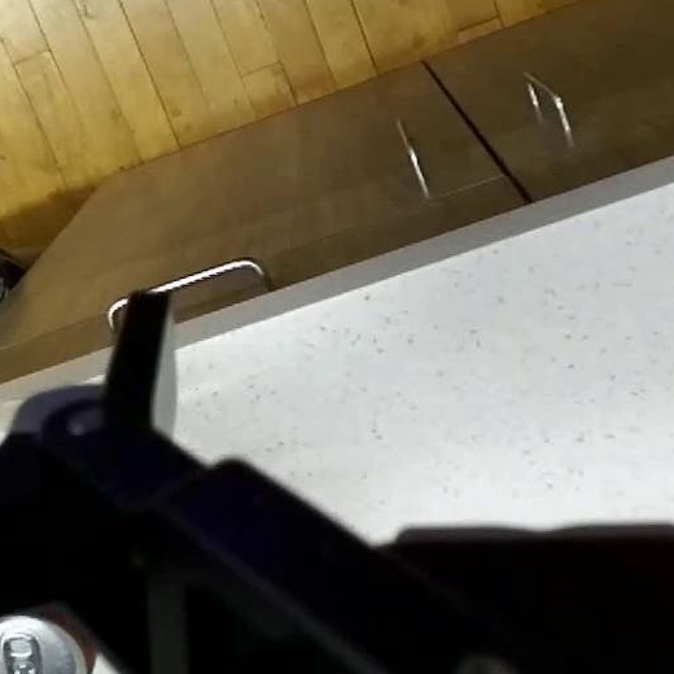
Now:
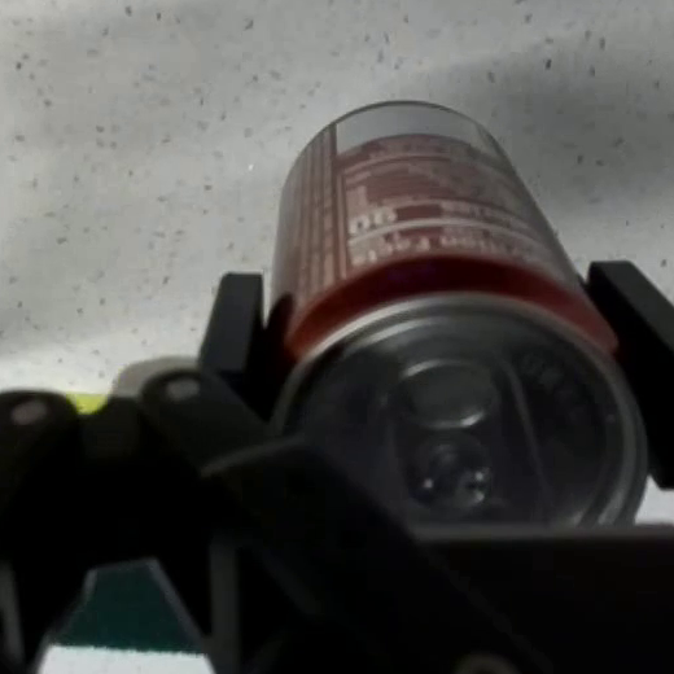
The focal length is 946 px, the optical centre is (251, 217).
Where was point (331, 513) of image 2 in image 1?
on the gripper
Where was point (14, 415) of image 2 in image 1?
on the gripper
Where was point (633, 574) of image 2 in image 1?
on the gripper
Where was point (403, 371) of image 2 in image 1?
out of view
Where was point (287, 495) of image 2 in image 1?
on the gripper
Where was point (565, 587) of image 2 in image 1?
on the gripper
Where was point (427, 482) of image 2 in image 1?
out of view
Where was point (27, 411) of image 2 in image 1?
on the gripper
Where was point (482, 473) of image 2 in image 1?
out of view
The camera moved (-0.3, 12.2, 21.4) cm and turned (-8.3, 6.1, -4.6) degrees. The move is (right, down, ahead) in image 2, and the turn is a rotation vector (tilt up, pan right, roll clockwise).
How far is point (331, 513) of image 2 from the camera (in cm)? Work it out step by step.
Same point in image 1: it moves with the camera, so can't triangulate
Depth by eye ≈ 8.6 cm
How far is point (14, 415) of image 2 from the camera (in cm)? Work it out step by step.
Same point in image 1: it moves with the camera, so can't triangulate
Depth by eye ≈ 11.5 cm
